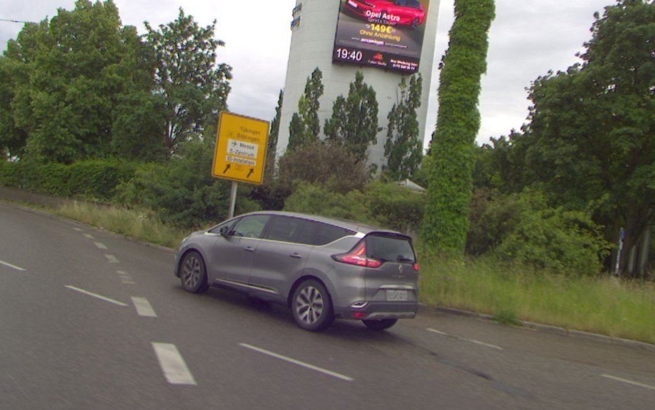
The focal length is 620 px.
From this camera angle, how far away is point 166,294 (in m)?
10.2

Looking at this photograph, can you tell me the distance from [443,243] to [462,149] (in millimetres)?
2619

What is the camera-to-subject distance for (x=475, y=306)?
46.2 feet

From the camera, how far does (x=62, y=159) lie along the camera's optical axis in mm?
36145

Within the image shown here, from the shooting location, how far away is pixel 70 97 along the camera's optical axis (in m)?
35.8

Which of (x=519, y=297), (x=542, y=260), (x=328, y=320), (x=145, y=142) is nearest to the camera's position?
(x=328, y=320)

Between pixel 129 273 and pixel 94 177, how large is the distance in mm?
21124

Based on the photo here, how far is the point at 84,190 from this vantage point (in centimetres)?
3241

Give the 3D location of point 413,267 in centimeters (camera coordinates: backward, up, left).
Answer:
(-883, -85, -120)

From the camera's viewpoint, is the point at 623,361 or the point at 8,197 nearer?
the point at 623,361

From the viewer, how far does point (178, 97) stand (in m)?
31.4

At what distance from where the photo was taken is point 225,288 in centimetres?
1012

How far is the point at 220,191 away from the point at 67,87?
70.8 ft

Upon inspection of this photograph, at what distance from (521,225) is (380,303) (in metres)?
11.0

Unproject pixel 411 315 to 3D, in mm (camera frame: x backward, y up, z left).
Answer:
(-8758, -1499, -1164)

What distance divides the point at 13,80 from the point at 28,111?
6.62 ft

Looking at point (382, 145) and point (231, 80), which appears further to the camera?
point (382, 145)

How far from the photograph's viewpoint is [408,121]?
181ft

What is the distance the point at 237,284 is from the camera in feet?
33.0

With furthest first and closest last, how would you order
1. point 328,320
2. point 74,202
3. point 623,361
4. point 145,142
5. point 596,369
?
point 145,142 > point 74,202 > point 623,361 > point 596,369 > point 328,320

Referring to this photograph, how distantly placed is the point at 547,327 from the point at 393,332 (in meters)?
5.09

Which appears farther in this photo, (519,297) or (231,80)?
(231,80)

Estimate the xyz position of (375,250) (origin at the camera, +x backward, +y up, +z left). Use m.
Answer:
(-8.66, -0.61, -0.66)
